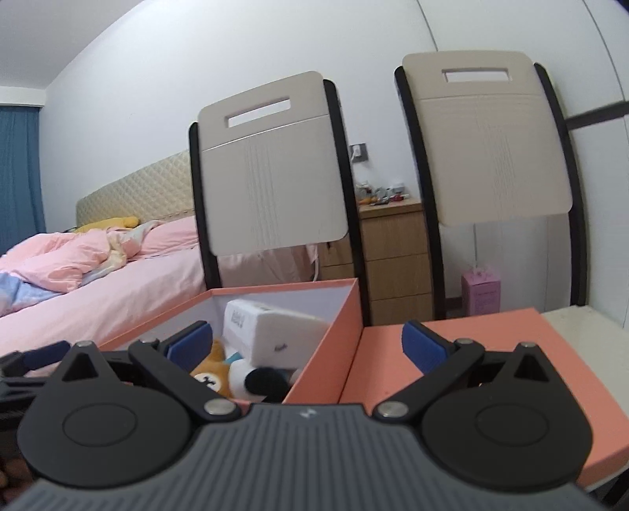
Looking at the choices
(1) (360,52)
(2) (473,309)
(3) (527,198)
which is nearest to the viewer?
(3) (527,198)

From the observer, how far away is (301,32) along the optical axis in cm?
125.2

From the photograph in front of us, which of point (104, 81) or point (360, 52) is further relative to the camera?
point (104, 81)

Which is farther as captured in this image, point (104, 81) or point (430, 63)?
point (104, 81)

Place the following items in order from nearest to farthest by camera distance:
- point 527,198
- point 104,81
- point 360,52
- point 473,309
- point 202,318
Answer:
point 527,198, point 202,318, point 473,309, point 360,52, point 104,81

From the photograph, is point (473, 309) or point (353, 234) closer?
point (353, 234)

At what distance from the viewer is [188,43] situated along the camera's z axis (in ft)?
4.672

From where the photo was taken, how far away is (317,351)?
252 mm

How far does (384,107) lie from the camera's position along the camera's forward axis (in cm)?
124.1

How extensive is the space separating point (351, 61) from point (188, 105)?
0.963 m

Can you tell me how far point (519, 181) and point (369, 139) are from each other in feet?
3.216

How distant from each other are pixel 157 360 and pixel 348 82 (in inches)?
58.75

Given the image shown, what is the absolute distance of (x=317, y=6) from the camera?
1195 mm

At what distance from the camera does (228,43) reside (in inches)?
53.63

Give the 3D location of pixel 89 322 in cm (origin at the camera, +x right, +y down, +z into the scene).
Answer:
(-32.8, 10.5, 34.9)

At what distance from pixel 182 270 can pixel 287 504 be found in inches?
24.79

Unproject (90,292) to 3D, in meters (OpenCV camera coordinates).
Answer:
(-0.438, 0.080, 0.480)

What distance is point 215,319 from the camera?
57.2 centimetres

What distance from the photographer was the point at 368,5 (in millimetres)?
1125

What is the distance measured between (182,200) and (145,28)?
155.0 cm

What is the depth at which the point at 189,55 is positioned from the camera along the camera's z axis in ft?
4.706

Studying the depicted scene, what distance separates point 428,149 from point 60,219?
2915 mm

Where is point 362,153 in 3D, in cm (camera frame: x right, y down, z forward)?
(27.2, -47.0, 131.2)
